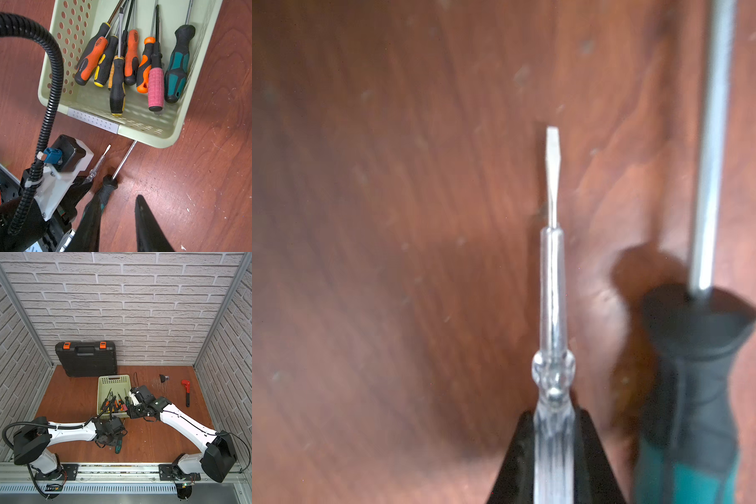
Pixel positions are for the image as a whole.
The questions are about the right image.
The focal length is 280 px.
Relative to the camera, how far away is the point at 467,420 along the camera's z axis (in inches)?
3.75

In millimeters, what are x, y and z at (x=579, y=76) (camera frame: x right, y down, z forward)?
(19, -40, 69)

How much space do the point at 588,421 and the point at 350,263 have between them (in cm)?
7.9

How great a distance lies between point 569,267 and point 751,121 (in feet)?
0.205

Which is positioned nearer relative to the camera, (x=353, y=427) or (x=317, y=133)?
(x=317, y=133)

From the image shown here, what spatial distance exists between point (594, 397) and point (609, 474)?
0.029m

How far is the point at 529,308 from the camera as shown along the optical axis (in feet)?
0.276

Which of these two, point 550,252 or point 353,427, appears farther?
point 353,427

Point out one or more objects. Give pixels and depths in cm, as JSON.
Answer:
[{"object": "screwdriver", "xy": [552, 283], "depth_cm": 7.8}]

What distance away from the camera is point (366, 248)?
0.274 ft

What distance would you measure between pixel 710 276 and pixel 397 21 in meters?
0.099

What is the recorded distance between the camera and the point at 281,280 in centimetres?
8.7

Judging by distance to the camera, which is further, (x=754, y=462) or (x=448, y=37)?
(x=754, y=462)

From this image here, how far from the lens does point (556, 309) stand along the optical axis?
7.9 cm

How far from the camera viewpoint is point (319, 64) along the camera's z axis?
0.074 m

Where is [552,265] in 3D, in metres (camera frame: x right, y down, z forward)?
(0.014, 0.004, 0.077)

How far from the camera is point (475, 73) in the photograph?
0.071 metres

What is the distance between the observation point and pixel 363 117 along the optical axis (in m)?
0.076
